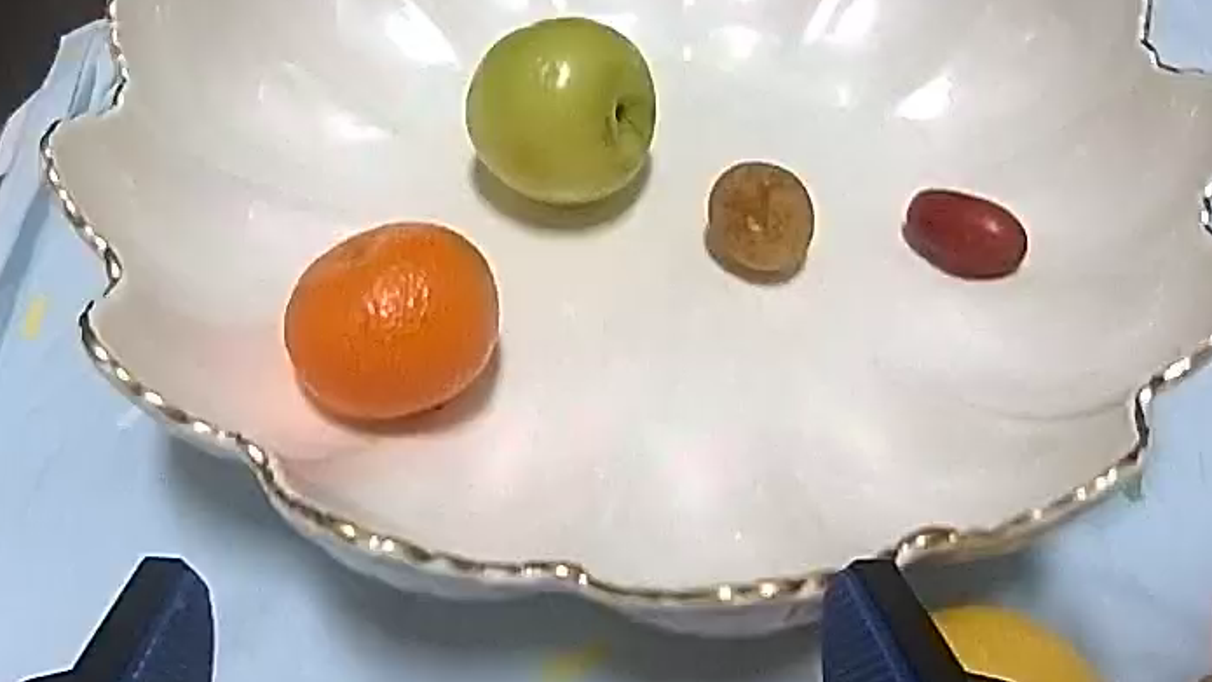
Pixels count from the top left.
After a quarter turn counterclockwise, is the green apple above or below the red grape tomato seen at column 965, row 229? below
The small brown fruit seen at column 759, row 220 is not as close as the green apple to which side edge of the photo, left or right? left
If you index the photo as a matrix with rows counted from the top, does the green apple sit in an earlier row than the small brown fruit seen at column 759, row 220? yes
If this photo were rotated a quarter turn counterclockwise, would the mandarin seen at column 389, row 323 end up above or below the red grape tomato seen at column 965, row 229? below
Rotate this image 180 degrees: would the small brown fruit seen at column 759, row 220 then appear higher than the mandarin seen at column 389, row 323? no
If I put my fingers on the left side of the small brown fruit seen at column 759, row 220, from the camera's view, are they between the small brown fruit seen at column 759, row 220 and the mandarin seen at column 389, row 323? yes
